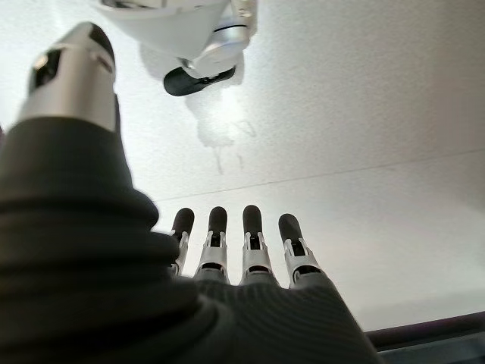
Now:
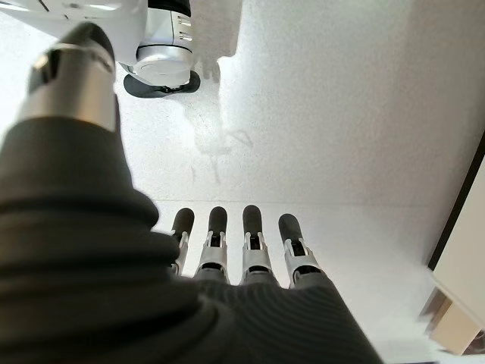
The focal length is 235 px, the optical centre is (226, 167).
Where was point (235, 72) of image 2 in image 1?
[269, 48]
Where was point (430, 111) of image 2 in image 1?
[483, 47]
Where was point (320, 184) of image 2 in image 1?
[372, 147]
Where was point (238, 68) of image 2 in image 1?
[272, 43]
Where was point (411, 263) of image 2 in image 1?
[476, 211]
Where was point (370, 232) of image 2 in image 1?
[431, 187]
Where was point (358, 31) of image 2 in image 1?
out of view
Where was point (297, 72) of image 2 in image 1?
[335, 33]
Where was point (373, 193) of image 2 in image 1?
[431, 146]
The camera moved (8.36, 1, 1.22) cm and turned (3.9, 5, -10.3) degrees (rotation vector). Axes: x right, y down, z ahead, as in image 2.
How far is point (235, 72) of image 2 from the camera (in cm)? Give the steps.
Same point in image 1: (269, 48)
Lens distortion: small
With the camera's turn undone = (269, 48) rotated by (-3.9, -5, 10.3) degrees = (265, 76)
Disparity in x = 265 - 235 = 30 px
Pixels from centre = 265 - 226 = 39 px
Depth = (focal length * move right - pixels from centre * move ahead) / disparity = (235 * 8.36 - 39 * 1.22) / 30 = (1964.6 - 47.58) / 30 = 1917.02 / 30 = 63.9 cm
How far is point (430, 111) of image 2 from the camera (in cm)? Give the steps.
Same point in image 1: (483, 47)
Lens distortion: too large to triangulate
Depth ~ 76.7 cm
